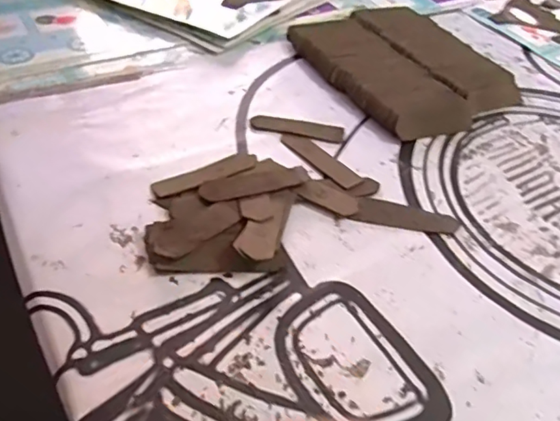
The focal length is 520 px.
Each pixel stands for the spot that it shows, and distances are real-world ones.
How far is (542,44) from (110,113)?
1.983 ft

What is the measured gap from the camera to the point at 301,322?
15.29 inches

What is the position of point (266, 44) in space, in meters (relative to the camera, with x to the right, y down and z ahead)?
(-0.018, -0.217, 0.677)

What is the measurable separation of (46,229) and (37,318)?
8.1cm

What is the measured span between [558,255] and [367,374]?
0.22 metres

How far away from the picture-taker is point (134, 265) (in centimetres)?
41.4

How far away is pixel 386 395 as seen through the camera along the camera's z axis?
353 mm

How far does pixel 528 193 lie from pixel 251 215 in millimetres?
280

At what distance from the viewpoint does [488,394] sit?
1.182 feet

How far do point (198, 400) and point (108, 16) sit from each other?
0.55 metres

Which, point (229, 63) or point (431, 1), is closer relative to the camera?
point (229, 63)

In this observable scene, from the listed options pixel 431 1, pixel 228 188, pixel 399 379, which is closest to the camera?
pixel 399 379

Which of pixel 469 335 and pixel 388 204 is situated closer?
pixel 469 335

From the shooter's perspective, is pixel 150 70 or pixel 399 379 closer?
pixel 399 379

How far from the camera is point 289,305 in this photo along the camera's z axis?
0.40m

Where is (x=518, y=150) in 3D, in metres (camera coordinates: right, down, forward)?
(0.258, -0.065, 0.561)

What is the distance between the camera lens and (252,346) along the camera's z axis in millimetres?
371

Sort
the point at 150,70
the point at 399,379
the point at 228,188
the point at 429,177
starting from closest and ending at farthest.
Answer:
the point at 399,379, the point at 228,188, the point at 429,177, the point at 150,70

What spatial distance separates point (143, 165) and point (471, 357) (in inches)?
12.90

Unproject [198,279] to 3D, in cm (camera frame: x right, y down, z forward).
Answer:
(-6.4, 5.4, 40.7)

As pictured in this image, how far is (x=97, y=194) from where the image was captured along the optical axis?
1.500ft

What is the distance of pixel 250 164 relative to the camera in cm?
50.2

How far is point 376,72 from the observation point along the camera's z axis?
60.4 cm
